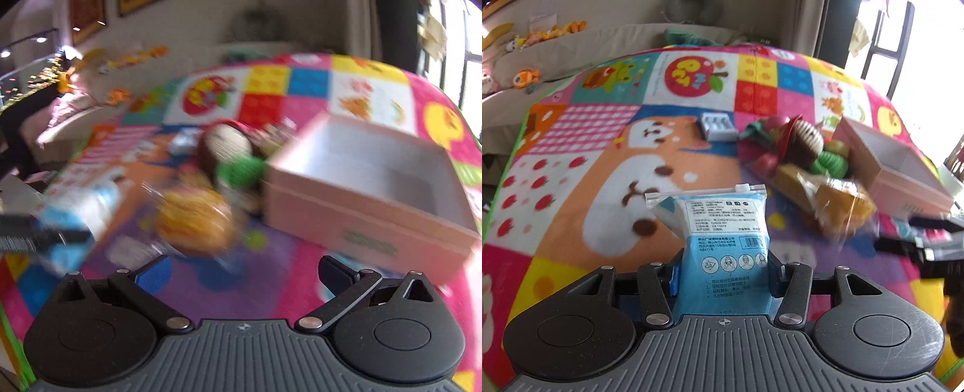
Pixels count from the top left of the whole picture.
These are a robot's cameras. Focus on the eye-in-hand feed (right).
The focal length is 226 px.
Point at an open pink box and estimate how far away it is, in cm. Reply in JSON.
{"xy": [904, 178], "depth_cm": 22.6}
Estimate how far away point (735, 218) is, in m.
0.128
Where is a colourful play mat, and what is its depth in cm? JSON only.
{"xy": [572, 169], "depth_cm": 26.1}
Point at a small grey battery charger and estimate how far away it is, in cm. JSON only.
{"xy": [719, 127], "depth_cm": 35.5}
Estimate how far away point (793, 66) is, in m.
0.506
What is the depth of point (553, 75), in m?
0.927
